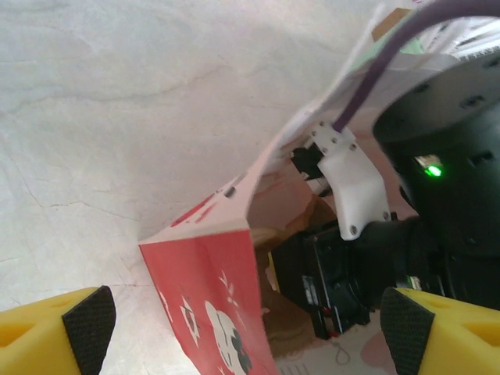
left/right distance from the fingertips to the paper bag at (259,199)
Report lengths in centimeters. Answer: 1.7 centimetres right.
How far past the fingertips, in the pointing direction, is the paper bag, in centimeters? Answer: The paper bag is 26.8 centimetres ahead.
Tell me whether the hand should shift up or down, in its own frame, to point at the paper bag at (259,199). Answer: The gripper should go down.
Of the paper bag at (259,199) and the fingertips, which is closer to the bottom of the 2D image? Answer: The fingertips are nearer the bottom of the 2D image than the paper bag at (259,199).
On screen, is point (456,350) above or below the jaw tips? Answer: In the image, point (456,350) is below the jaw tips.
